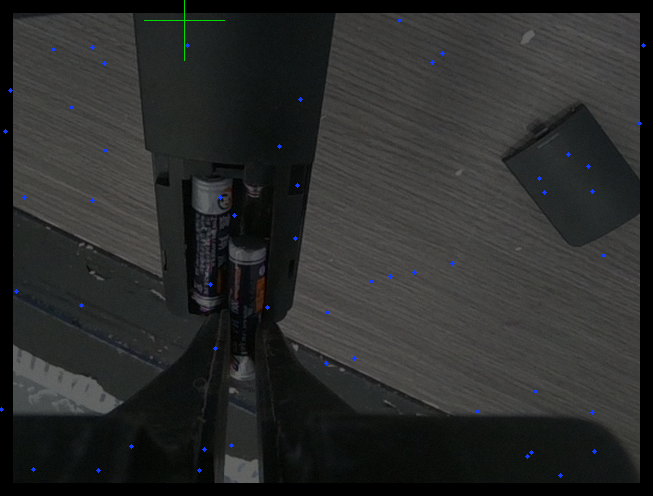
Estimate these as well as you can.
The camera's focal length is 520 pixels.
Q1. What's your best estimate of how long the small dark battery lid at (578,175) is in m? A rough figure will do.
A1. roughly 0.06 meters

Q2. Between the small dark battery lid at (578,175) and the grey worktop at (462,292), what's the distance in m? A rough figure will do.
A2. roughly 0.08 meters

